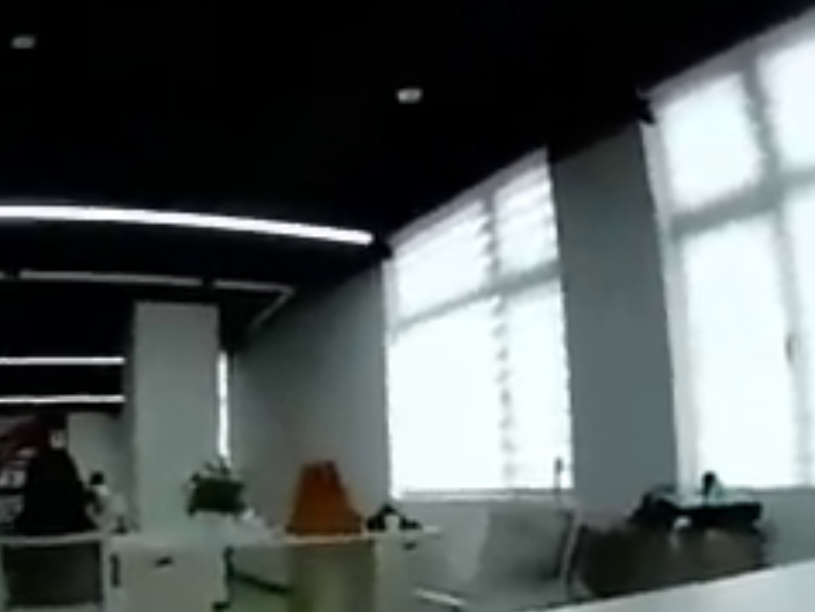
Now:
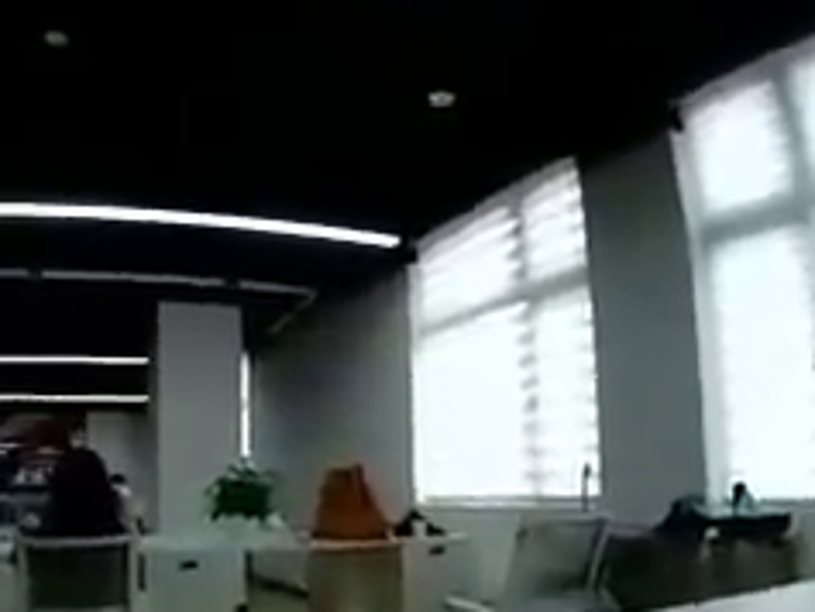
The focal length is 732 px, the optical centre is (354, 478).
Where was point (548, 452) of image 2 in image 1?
[522, 445]
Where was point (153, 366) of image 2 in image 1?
[129, 365]
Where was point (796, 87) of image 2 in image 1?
[766, 77]
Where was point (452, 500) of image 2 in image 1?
[426, 494]
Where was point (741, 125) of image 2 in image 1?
[712, 116]
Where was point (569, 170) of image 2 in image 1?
[539, 164]
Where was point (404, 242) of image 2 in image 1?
[377, 238]
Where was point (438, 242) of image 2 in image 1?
[411, 238]
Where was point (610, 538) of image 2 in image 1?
[581, 529]
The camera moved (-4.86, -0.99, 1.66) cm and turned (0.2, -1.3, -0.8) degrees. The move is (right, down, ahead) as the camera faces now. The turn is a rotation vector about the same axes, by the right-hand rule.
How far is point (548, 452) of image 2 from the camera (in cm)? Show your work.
In image 1: (522, 445)
Lens distortion: small
Without the rotation = (522, 445) rotated by (-0.2, 1.3, 0.8) degrees = (540, 450)
Parallax in x = 540 - 548 = -8 px, too small to triangulate
Depth ≈ 413.8 cm
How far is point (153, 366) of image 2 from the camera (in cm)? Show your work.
In image 1: (129, 365)
Lens distortion: too large to triangulate
Depth ≈ 562.3 cm
